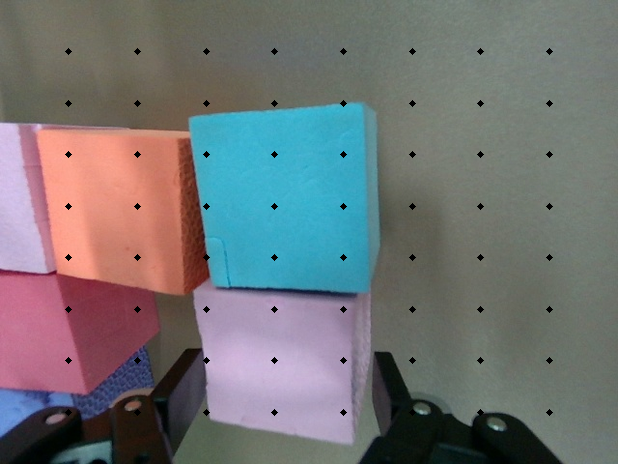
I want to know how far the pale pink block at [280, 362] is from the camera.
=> Roughly 13.8 centimeters from the viewpoint.
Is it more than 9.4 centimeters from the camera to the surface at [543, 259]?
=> Yep.
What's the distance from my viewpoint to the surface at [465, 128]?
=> Estimated at 15.8 centimeters.
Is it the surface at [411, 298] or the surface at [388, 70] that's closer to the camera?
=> Closer: the surface at [388, 70]
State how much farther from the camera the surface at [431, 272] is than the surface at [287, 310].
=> Estimated 4.6 centimeters.
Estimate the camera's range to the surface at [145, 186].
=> The surface at [145, 186] sits about 13.4 centimeters away.
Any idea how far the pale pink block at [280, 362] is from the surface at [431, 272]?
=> I get 8.4 centimeters.
